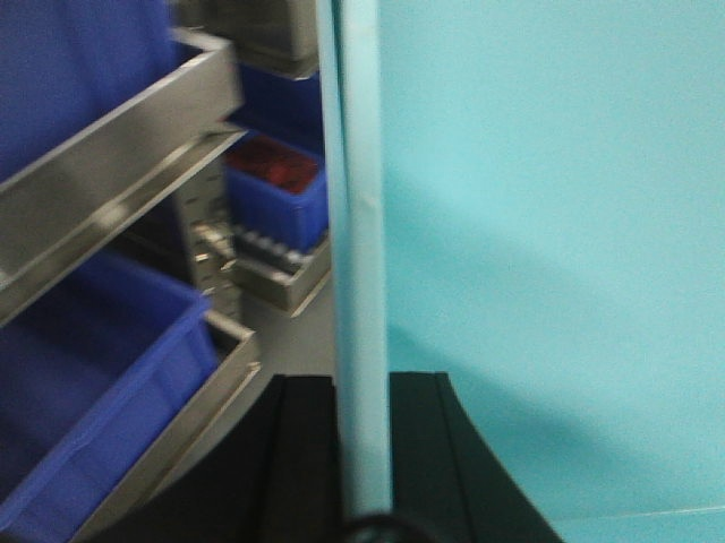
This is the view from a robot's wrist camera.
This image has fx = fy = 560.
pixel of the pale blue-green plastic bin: (544, 226)
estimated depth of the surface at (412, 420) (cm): 9.2
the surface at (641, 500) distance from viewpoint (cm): 22.3
